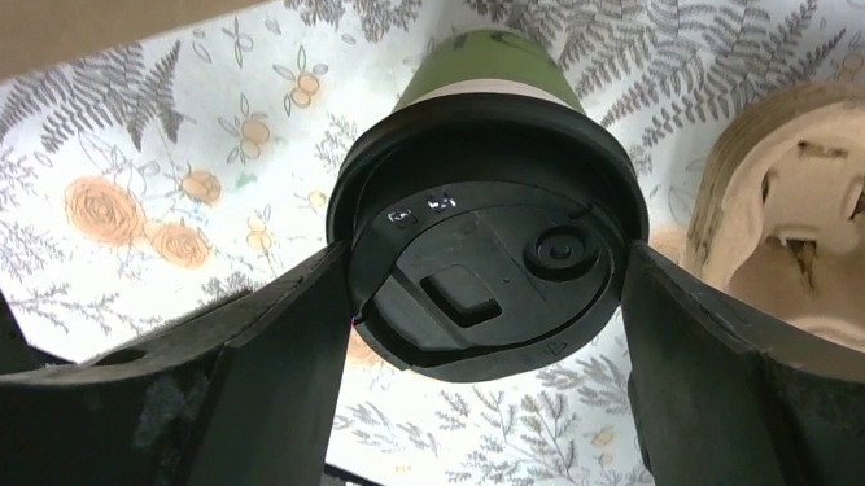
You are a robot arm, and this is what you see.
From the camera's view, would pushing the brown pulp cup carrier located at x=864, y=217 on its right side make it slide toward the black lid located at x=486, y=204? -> yes
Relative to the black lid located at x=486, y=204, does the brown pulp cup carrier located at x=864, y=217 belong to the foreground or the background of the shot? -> the background
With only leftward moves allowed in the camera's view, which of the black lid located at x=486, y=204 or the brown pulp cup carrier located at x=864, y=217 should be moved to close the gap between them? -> the brown pulp cup carrier
